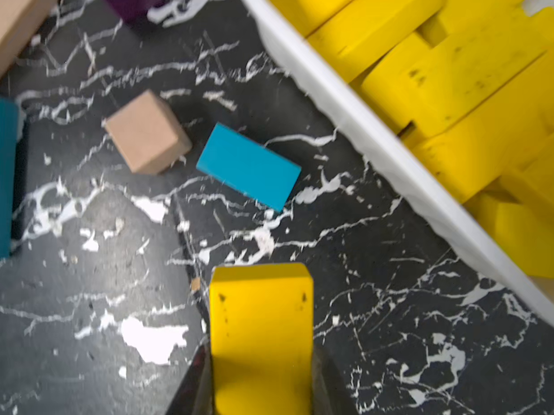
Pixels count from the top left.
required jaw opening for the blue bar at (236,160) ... 1 inch.
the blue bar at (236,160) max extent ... 2 inches.
